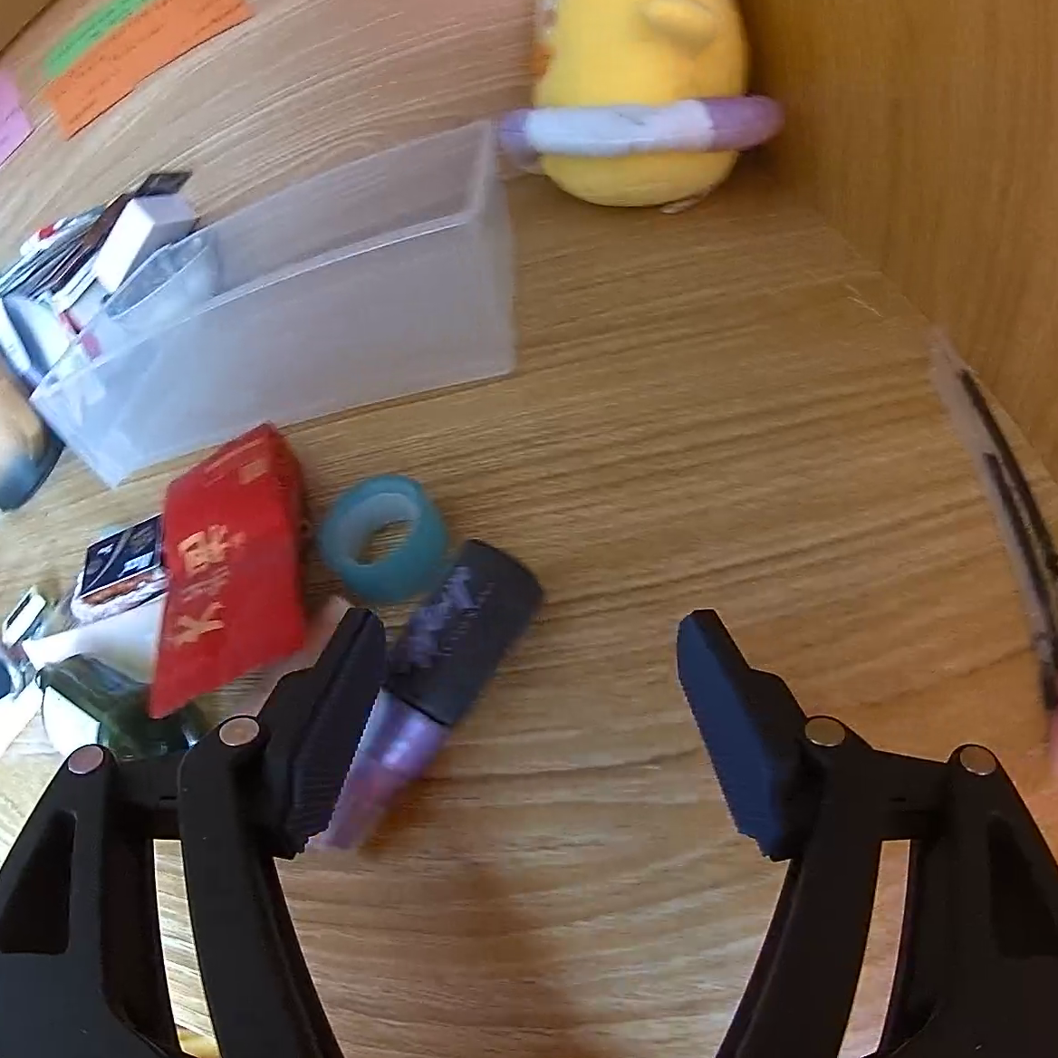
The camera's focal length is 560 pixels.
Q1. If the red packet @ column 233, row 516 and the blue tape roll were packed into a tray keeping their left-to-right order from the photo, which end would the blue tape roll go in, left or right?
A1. right

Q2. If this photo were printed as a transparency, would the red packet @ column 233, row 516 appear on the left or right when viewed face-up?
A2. left

